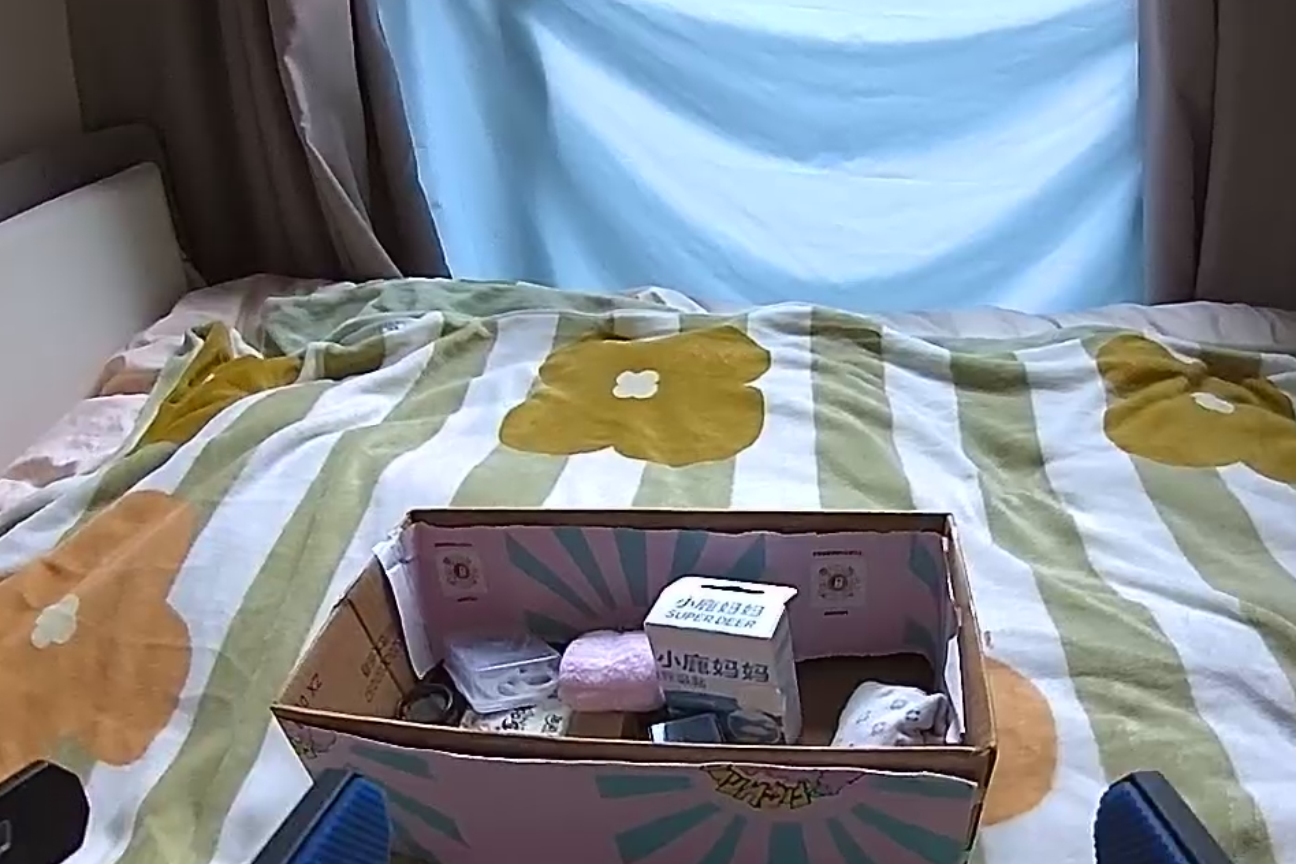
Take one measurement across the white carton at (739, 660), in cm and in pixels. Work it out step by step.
Actual size ≈ 7.0 cm
Edges: (655, 664), (793, 658)
Apparent size = √((793 − 655)² + (664 − 658)²) = 138 px
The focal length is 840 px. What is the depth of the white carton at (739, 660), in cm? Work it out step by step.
Depth = focal length × actual size / apparent size = 840 × 7.0 / 138 = 42.6 cm
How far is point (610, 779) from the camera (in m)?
0.319
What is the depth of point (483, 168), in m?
1.142
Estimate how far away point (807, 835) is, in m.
0.325
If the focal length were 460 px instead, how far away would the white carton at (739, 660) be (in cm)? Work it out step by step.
Depth = focal length × actual size / apparent size = 460 × 7.0 / 138 = 23.3 cm
